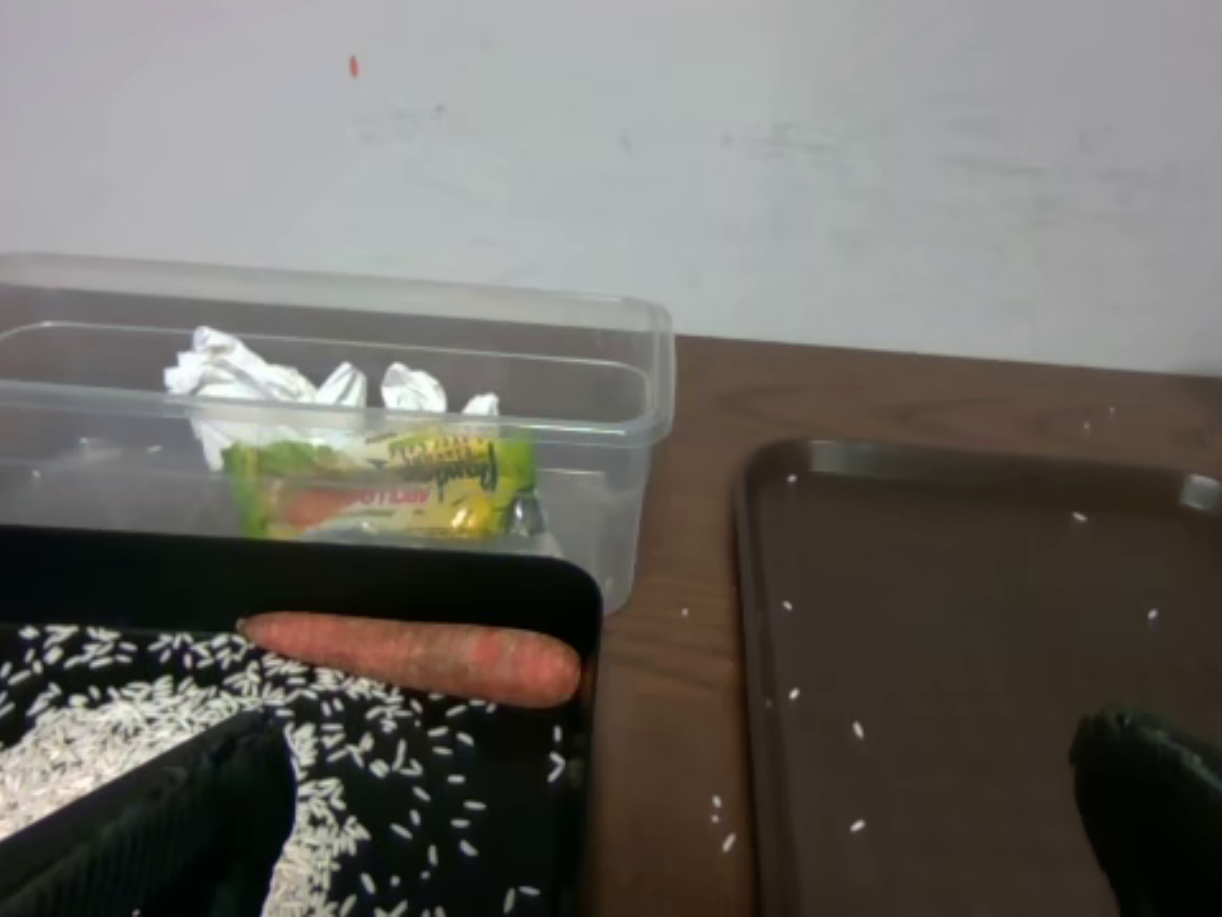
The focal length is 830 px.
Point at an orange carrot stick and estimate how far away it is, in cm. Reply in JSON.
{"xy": [408, 655], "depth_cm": 29.6}
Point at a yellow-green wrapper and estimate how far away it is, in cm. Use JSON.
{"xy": [378, 480], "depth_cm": 32.5}
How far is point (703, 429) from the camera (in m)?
0.503
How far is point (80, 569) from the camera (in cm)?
30.8
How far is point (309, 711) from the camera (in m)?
0.294
